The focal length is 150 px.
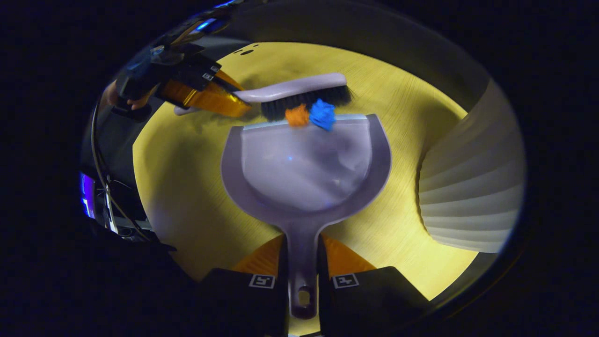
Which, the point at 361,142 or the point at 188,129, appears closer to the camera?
the point at 361,142

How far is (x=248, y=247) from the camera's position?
6.86 inches

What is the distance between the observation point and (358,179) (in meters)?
0.166

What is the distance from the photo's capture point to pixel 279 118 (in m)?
0.193

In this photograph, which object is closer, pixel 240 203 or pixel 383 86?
pixel 240 203

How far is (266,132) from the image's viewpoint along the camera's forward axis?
19.3 cm

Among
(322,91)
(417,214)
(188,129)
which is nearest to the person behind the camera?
(417,214)

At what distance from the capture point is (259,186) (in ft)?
0.592

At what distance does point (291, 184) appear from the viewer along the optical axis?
17.7 centimetres

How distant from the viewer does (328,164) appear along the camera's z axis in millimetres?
176

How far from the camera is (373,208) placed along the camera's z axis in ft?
0.518

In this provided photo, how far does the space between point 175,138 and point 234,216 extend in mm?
295

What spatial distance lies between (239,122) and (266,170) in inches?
5.13

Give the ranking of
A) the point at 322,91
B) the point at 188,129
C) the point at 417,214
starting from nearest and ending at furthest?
1. the point at 417,214
2. the point at 322,91
3. the point at 188,129

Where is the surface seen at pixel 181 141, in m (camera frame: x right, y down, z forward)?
(-0.282, -0.084, 0.267)

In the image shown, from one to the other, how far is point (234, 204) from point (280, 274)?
14.8 centimetres

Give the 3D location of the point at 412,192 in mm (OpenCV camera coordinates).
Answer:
(143, 30, 151)

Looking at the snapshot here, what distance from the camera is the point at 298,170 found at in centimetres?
18.0

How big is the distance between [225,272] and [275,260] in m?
0.040

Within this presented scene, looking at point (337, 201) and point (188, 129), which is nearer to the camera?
point (337, 201)

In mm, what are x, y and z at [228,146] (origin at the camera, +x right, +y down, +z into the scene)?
(-92, -37, 172)

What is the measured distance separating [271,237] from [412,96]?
362 mm

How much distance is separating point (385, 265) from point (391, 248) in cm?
2.6
